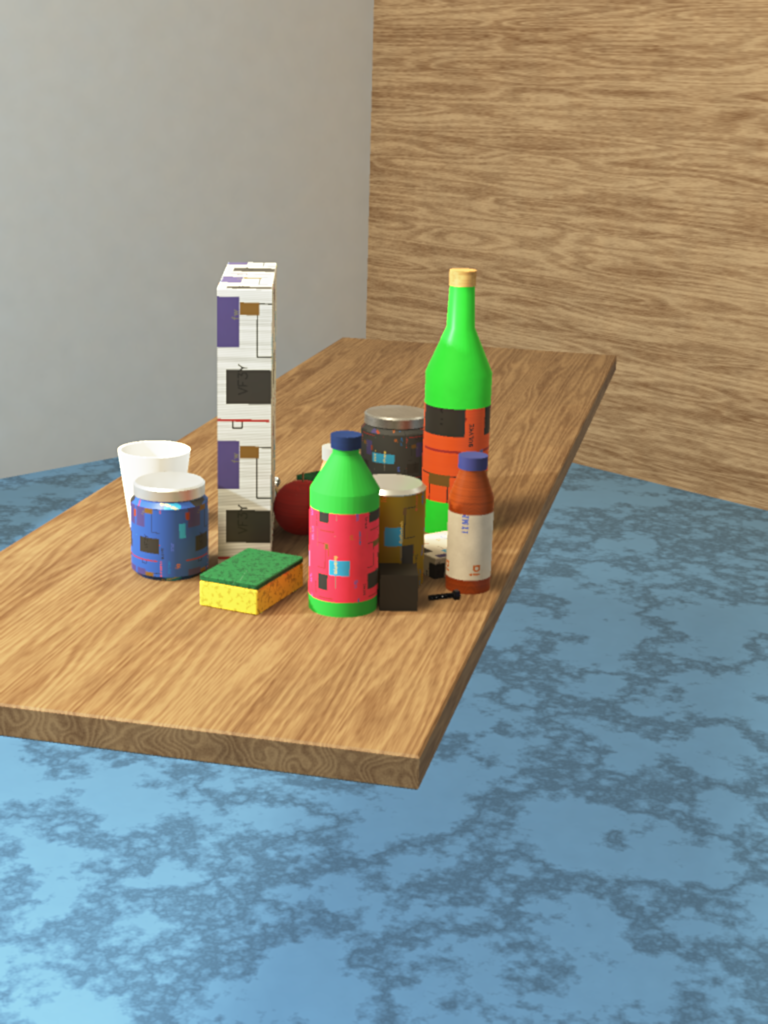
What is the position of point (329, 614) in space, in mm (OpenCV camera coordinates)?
(-53, 100, 1481)

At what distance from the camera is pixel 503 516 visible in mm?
1834

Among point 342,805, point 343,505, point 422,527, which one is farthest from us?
point 342,805

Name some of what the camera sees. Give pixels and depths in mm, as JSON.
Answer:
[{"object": "sponge", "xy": [251, 581], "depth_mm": 1477}, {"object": "bottle", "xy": [344, 532], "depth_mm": 1456}]

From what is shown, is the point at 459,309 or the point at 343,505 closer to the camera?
the point at 343,505

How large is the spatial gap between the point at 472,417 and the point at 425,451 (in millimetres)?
72

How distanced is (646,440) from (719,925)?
296.4 cm

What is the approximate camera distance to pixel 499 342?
575.0cm

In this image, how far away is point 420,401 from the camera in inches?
96.91

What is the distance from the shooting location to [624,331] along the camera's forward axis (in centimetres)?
533.0

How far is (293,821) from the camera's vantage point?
2.874 meters

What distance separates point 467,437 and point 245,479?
272 millimetres

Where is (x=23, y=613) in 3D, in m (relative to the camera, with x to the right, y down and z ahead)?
(-0.348, 0.098, 1.467)

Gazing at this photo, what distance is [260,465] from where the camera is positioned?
1.594 m

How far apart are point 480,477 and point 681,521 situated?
11.392ft

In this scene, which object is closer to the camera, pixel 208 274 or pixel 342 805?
pixel 342 805

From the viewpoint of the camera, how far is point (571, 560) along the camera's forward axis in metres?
4.470

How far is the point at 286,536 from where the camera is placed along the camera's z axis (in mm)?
1732
